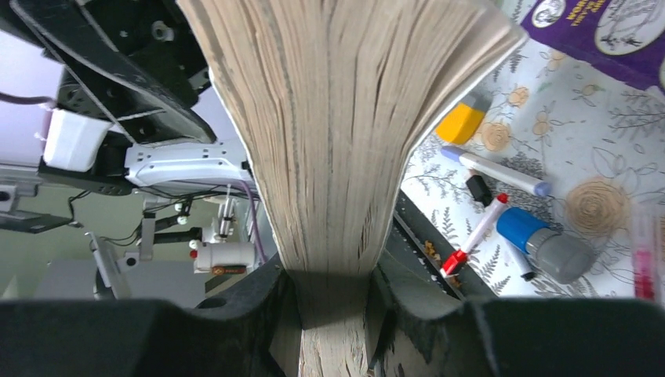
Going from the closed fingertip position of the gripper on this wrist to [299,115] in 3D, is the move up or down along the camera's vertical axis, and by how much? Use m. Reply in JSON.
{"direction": "up", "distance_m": 0.037}

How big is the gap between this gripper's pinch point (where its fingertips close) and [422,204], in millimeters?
271

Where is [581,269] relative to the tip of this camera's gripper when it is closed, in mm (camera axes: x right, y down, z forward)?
(169, 34, 81)

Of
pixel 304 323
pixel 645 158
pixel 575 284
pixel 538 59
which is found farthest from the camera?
pixel 538 59

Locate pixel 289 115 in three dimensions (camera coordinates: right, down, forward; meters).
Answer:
(-0.011, -0.018, 0.081)

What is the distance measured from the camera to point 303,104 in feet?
0.264

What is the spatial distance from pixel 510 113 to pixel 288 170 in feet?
0.936

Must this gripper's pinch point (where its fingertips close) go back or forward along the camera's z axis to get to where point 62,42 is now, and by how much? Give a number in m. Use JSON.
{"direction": "forward", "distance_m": 0.036}

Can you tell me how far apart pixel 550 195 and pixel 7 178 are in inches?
38.93

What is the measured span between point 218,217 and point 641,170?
152.6 cm

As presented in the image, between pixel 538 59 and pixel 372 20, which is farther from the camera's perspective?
pixel 538 59

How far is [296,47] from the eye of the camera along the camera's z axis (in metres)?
0.075

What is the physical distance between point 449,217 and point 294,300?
11.27 inches

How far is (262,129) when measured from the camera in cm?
8.4

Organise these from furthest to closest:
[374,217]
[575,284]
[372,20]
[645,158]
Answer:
1. [575,284]
2. [645,158]
3. [374,217]
4. [372,20]

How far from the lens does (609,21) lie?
0.222m

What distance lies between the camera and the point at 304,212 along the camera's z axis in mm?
95

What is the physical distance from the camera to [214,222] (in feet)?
5.085

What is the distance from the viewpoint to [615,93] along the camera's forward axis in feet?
0.774

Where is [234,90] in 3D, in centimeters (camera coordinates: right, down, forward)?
(-2.4, -2.4, 7.9)

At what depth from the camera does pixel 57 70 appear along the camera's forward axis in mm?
656

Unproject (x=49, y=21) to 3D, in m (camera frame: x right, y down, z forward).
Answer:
(-0.156, -0.093, 0.183)

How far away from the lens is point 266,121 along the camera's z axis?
0.083 m

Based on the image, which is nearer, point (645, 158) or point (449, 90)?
point (449, 90)

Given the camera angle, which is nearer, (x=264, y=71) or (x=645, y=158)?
(x=264, y=71)

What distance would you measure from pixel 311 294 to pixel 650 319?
9.0cm

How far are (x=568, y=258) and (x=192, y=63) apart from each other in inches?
12.24
